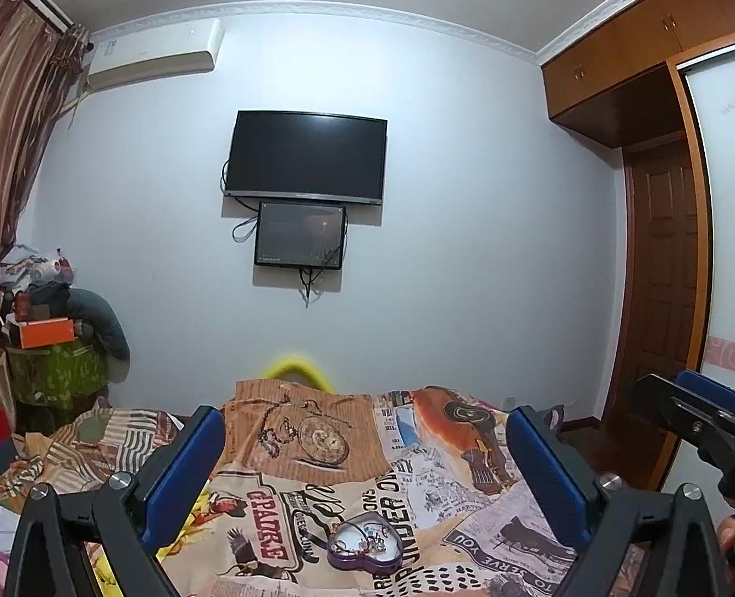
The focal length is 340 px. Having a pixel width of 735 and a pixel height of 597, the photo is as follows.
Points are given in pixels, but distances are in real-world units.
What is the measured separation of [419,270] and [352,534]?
138.3 centimetres

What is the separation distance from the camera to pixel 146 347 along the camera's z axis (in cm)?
144.5

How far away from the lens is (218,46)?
1.340 metres

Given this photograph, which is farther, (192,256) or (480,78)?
(480,78)

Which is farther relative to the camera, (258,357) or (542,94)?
(542,94)

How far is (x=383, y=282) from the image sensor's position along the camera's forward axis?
5.358 feet

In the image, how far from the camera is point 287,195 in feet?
4.750

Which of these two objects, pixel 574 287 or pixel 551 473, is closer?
pixel 551 473

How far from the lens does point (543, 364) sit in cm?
184.8

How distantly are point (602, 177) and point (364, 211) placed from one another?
5.692 feet

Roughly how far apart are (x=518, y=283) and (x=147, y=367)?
2.053 meters

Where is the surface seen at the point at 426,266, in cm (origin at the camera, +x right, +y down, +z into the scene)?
(29.2, -16.1, 166.3)

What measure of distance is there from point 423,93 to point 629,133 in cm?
141.2

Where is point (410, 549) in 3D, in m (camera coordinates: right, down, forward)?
(0.062, 0.354, 0.379)

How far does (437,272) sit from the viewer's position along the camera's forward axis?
1.675 metres

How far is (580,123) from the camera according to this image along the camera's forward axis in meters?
1.644

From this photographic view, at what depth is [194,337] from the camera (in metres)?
1.492
